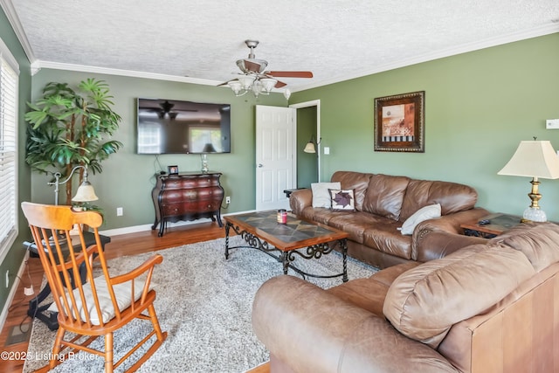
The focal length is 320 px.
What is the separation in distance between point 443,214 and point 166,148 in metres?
3.91

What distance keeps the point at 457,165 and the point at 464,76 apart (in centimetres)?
99

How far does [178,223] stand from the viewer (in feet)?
17.3

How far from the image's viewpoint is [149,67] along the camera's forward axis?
14.5ft

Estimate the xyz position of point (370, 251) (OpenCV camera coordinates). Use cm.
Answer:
(96, 68, 336)

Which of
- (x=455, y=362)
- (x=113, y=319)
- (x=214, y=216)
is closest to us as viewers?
(x=455, y=362)

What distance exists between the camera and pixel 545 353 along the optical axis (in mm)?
1386

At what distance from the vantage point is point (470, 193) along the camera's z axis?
3287mm

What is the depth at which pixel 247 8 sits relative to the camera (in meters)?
2.52

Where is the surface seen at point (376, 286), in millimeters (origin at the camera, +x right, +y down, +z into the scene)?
(576, 594, 1905)

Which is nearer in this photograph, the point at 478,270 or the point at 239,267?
the point at 478,270

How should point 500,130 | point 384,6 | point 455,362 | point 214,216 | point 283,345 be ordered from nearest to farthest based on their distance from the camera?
point 455,362 < point 283,345 < point 384,6 < point 500,130 < point 214,216

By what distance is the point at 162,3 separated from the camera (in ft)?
8.05

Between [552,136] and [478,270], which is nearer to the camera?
[478,270]

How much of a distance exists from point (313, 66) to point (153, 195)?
120 inches

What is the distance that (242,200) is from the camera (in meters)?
5.92

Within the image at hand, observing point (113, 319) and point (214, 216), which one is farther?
point (214, 216)

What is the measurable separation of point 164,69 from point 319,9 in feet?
9.16

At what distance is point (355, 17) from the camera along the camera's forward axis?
2713 mm

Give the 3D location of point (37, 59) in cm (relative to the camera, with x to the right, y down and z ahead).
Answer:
(-302, -158, 399)

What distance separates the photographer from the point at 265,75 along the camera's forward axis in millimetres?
3215

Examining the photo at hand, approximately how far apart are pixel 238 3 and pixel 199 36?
2.88 ft

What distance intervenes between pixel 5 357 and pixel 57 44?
3038mm
